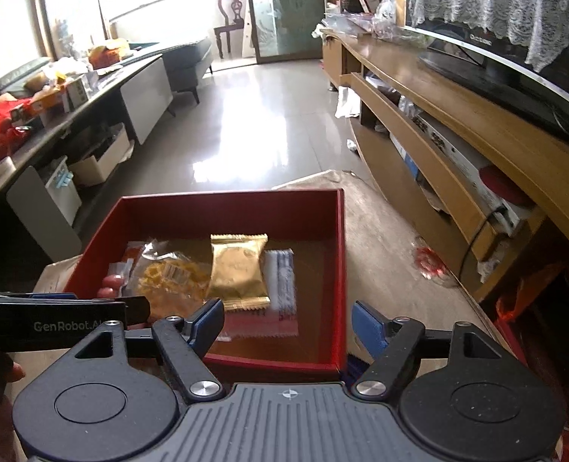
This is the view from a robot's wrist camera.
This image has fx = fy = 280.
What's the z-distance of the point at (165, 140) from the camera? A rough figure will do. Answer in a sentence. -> Judging by eye, the point at (165, 140) is 1.19 m from the camera.
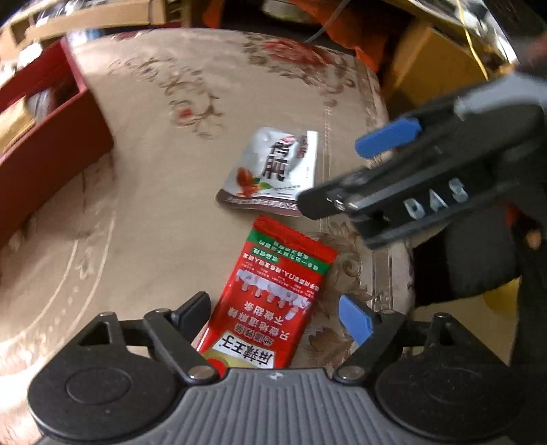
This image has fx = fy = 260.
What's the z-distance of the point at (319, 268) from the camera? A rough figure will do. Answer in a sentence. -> Judging by eye, the point at (319, 268) is 0.15 m from the camera.
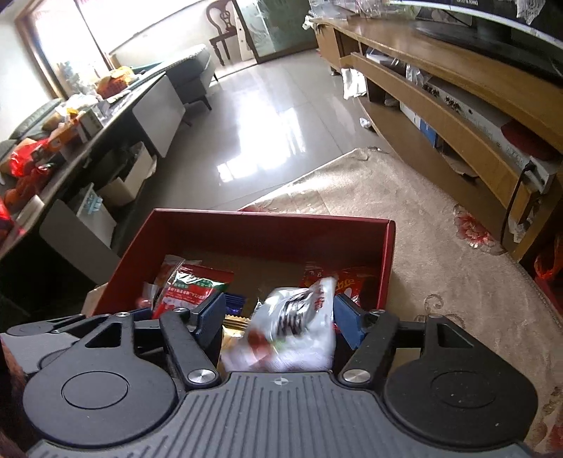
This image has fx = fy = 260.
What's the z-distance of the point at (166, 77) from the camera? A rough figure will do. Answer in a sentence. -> Judging by eye, the point at (166, 77) is 1.12 m from the camera.
